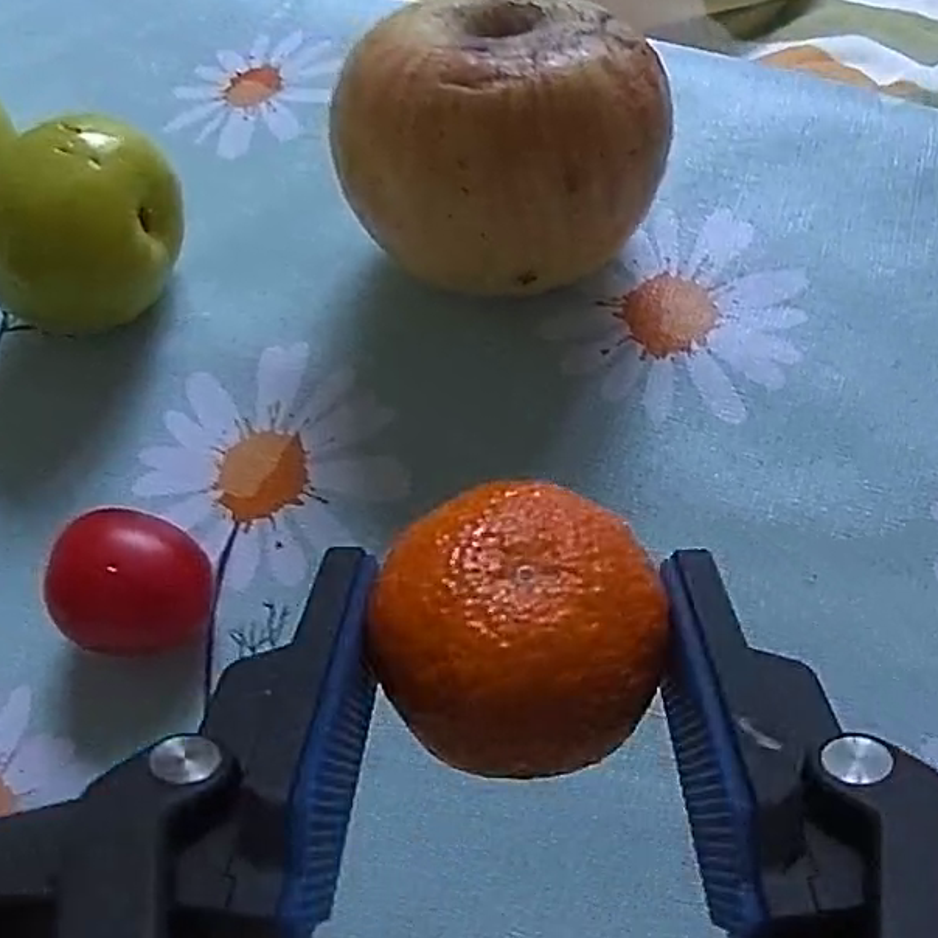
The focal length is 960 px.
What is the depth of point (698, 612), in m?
0.102
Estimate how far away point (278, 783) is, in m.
0.077
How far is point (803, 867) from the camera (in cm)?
6.9
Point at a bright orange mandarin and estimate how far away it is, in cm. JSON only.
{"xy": [521, 628], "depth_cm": 10.2}
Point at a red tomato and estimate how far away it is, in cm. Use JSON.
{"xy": [123, 580], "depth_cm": 16.6}
